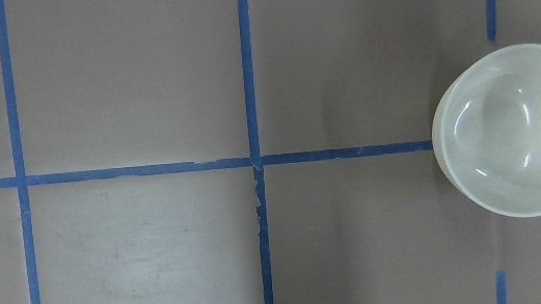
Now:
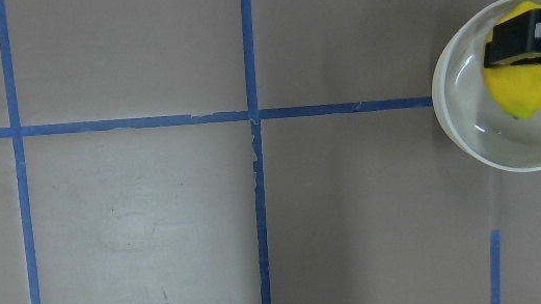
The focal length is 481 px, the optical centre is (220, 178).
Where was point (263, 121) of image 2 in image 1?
[265, 167]
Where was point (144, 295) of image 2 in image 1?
out of view
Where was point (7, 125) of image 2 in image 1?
[13, 174]
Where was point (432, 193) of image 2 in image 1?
[435, 235]
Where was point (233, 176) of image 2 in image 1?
[236, 222]
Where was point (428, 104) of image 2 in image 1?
[428, 148]
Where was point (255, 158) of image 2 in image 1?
[259, 203]
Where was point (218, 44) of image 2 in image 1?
[220, 92]
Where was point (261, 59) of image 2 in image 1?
[262, 107]
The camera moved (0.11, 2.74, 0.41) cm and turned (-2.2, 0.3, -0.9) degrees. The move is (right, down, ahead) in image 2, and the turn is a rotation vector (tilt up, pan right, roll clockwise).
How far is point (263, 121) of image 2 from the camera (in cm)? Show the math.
Match in image 1: (265, 167)
Lens distortion: small
With the camera's turn undone = (265, 167) rotated by (2.2, -0.3, 0.9) degrees = (263, 149)
Disparity in y = 149 − 121 = 28 px
Pixels from centre = 149 − 178 = -29 px
Depth = (focal length × move down − pixels from centre × move ahead) / disparity = (481 × 2.74 − (-29) × 0.41) / 28 = (1317.94 − (-11.89)) / 28 = 1329.83 / 28 = 47.5 cm
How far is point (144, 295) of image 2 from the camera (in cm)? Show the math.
Match in image 1: out of view, so can't triangulate
Estimated depth ≈ 50.1 cm
